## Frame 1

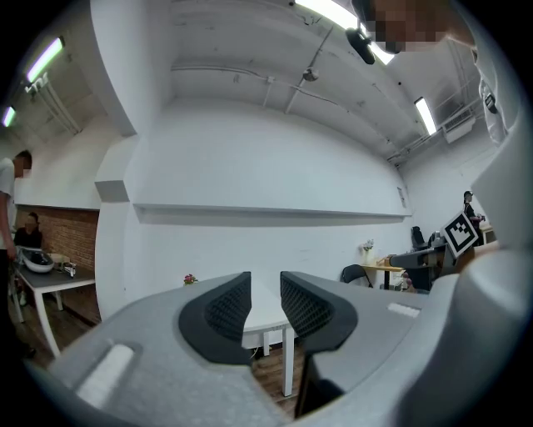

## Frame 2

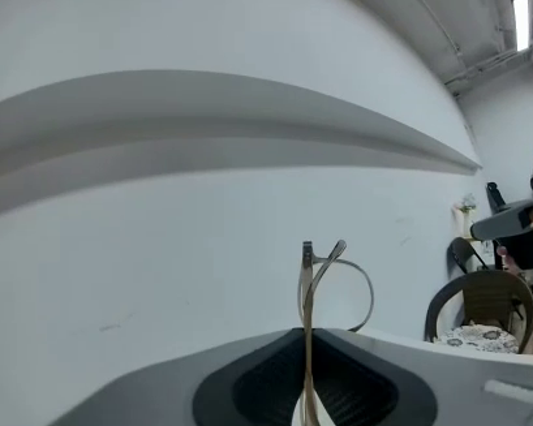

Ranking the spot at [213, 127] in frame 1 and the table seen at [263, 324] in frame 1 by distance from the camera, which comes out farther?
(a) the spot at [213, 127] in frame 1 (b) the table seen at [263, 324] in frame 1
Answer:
a
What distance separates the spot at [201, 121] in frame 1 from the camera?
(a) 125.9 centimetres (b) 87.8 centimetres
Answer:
a
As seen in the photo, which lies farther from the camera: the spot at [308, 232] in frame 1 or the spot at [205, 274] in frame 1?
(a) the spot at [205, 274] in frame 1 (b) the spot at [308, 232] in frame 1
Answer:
b
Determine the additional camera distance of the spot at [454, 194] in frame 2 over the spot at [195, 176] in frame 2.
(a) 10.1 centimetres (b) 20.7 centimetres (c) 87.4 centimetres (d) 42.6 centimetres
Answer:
c
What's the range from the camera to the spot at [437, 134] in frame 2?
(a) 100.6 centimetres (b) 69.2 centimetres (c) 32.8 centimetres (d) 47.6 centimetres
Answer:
a
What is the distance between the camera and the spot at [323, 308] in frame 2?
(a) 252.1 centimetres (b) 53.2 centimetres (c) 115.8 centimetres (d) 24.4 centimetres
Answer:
b
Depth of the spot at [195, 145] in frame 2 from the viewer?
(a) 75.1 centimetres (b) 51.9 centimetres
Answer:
b
